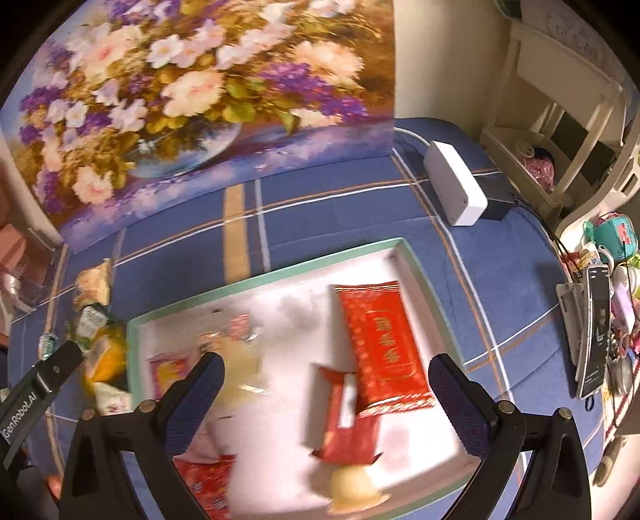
Q: Figure out whether the spot at pixel (337, 216) or the spot at pixel (299, 468) is nearer the camera.
A. the spot at pixel (299, 468)
B. the spot at pixel (337, 216)
A: A. the spot at pixel (299, 468)
Q: So how far away from us is the spot at pixel (360, 281) in this picture?
A. 73 cm
B. 41 cm
C. 23 cm
A: C. 23 cm
Q: Camera-to-spot at pixel (210, 316) range?
A. 22 cm
B. 54 cm
C. 35 cm
A: A. 22 cm
Q: Checking: how far is the spot at pixel (239, 147) from my camera right now?
A. 26 cm
B. 39 cm
A: A. 26 cm
Q: Need to know how much deeper the spot at pixel (350, 200) is than the spot at pixel (250, 286).
A. 6 cm
B. 12 cm
A: A. 6 cm
Q: Give the 3D distance separating the spot at pixel (350, 200) and the spot at pixel (360, 281).
A. 16 cm
B. 11 cm
C. 7 cm
D. 23 cm
A: B. 11 cm
